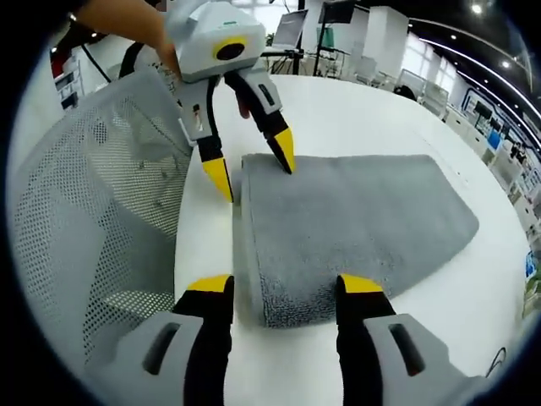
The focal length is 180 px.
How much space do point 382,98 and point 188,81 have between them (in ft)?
2.69

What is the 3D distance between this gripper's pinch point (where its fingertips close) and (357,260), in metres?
0.06

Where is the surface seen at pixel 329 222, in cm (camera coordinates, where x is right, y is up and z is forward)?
(4.8, -2.3, 16.5)

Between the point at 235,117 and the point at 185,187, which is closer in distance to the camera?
the point at 185,187

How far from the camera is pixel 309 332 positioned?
114 mm

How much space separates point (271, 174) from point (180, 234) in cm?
12.1

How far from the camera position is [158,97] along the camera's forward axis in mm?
212

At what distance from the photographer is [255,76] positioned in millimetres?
147

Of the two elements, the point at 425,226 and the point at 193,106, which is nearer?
the point at 193,106

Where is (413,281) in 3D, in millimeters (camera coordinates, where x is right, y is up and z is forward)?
(135, -83, 126)

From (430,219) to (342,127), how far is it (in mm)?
255

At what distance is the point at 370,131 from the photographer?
0.35 m

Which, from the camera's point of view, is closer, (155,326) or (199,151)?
(155,326)

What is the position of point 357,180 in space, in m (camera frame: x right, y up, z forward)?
(0.098, 0.022, 0.207)

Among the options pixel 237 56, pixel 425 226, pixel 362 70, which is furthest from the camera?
pixel 362 70

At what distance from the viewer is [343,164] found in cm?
22.5

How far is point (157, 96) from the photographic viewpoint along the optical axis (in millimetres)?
209

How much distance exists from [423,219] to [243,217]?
21.6 centimetres

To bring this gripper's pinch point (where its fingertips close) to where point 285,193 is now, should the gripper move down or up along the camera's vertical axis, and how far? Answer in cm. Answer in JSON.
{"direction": "up", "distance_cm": 6.1}

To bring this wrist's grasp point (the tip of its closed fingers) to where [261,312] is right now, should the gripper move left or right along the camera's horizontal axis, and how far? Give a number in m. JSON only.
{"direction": "left", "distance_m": 0.024}

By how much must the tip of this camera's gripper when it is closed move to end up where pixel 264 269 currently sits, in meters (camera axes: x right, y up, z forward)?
(-0.023, 0.000, 0.004)

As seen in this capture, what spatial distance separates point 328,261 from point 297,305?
46 millimetres

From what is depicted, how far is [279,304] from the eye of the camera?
114mm

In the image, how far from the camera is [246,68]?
14.0 centimetres

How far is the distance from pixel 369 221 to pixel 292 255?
0.301ft

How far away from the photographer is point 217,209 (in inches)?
7.49

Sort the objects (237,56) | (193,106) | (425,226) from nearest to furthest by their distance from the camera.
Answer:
1. (237,56)
2. (193,106)
3. (425,226)
